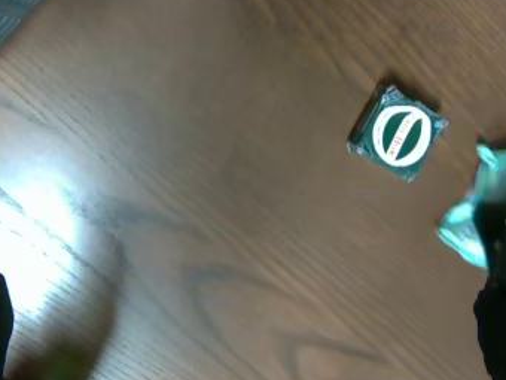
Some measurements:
- Tell me if the teal packet at x=396, y=130 would slide into a 2.6 cm opening without touching the sides. Yes or no?
- No.
- What's the distance to the teal packet at x=396, y=130 from the camera position? Answer in centimeters.
- The camera is separated from the teal packet at x=396, y=130 by 41.2 cm.
